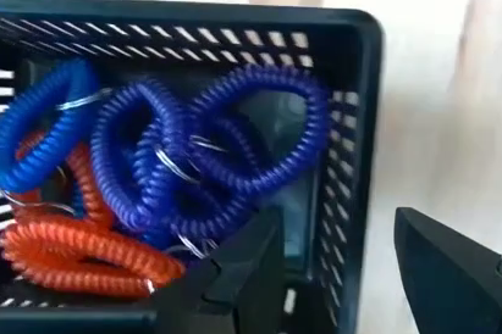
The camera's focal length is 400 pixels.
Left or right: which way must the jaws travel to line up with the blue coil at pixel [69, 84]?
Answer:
left
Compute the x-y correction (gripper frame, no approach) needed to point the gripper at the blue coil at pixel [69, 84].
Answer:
left by 10.1 cm / up by 3.0 cm
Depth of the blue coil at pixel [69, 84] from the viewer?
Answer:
15.4 cm
